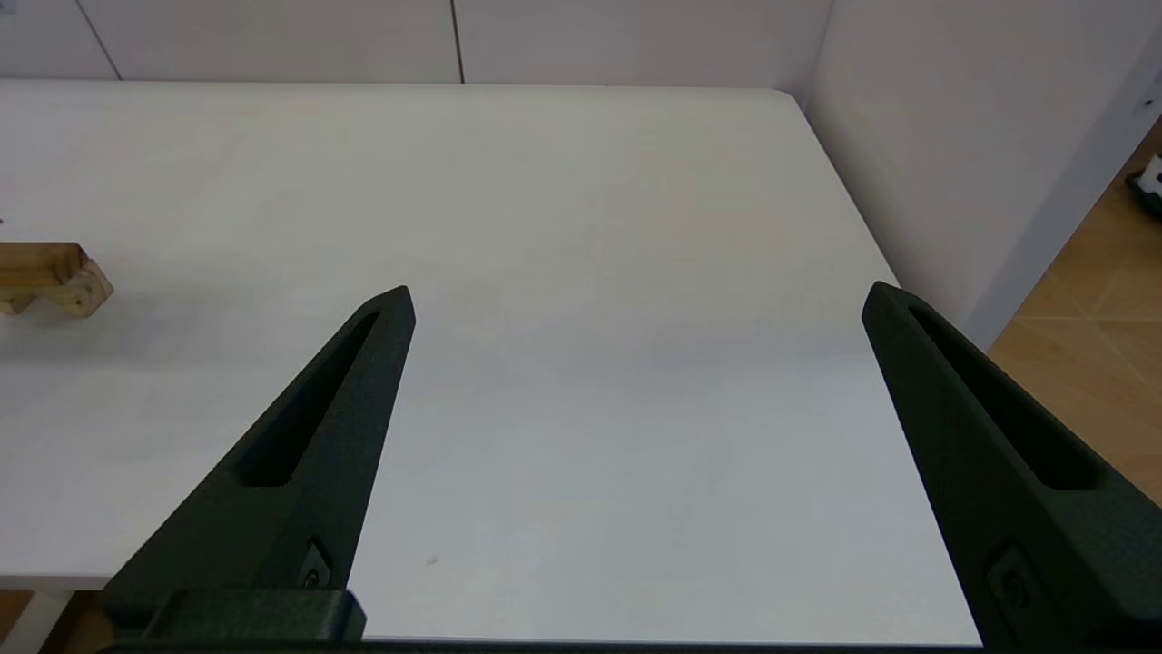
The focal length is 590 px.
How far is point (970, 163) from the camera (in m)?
0.38
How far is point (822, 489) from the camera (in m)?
0.30
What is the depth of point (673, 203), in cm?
50.0
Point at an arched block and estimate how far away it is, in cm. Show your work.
Position in the image: (76, 290)
Endpoints: (55, 304), (57, 243)
Span in the image = √((57 − 55)² + (304 − 243)²) = 61 px
Physical span ≈ 3.9 cm
Depth = focal length × physical span / span in the image = 590 × 3.9 / 61 = 37.7 cm
